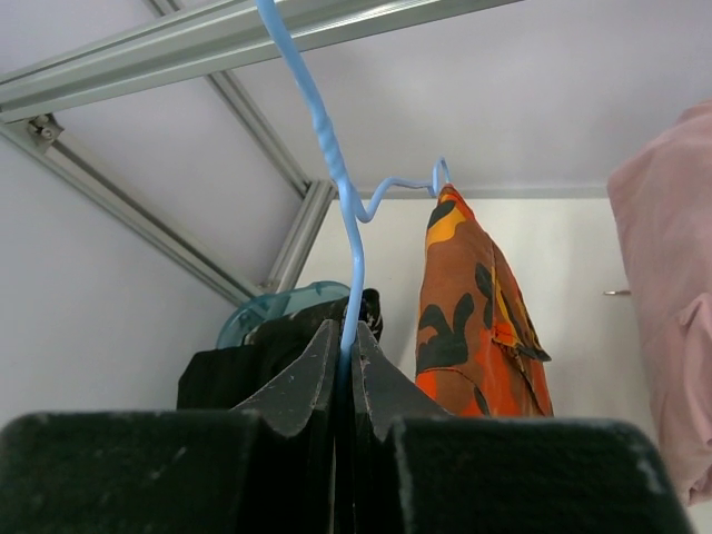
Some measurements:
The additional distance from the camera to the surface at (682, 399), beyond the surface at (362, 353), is seventeen centimetres.
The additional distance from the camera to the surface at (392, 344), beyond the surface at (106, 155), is eleven centimetres.
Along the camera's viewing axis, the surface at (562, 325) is fifty-seven centimetres out.
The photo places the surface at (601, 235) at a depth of sixty-one centimetres.
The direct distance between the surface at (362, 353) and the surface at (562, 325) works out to fifty-three centimetres.
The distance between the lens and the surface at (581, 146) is sixty-one centimetres.
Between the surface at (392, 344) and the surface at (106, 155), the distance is forty-six centimetres.
